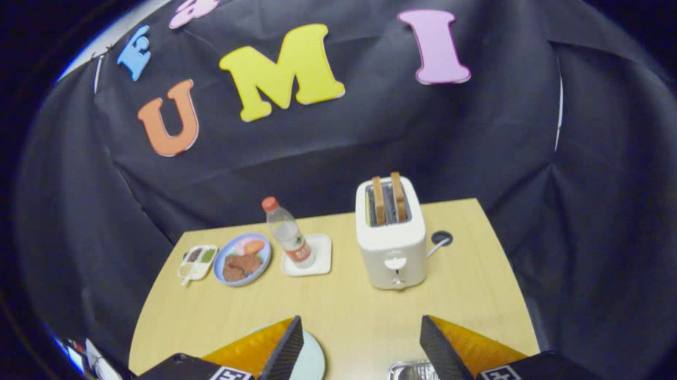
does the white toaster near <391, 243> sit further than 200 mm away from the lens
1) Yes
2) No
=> 1) Yes
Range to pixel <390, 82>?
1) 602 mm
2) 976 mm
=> 1) 602 mm
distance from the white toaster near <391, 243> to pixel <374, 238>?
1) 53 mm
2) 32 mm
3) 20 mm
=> 2) 32 mm
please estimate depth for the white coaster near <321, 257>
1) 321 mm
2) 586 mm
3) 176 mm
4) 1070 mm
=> 2) 586 mm
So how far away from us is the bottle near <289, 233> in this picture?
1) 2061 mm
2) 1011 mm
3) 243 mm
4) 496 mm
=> 4) 496 mm
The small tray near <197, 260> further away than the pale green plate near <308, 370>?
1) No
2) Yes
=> 2) Yes
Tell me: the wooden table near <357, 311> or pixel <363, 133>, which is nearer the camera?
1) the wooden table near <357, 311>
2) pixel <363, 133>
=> 1) the wooden table near <357, 311>
